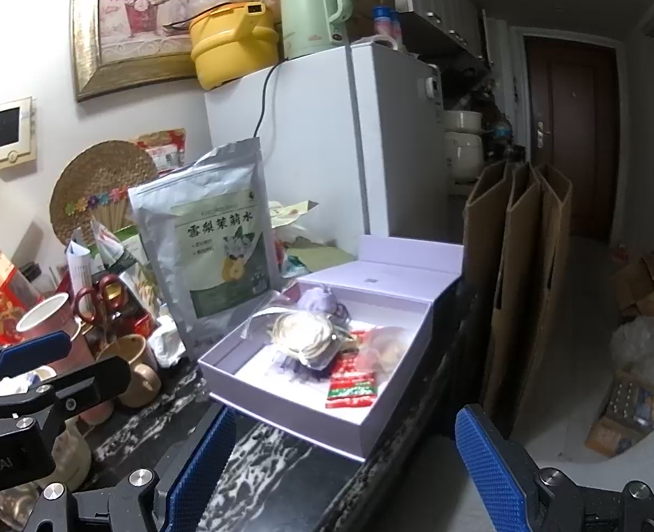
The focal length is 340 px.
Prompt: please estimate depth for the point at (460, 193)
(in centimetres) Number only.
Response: 119.2

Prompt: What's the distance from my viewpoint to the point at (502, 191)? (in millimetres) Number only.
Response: 783

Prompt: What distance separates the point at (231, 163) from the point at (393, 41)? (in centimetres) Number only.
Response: 49.4

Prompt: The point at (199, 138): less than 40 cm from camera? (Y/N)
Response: N

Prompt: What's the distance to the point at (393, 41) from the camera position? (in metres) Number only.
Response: 0.632

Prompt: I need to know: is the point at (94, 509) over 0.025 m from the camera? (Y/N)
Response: Y

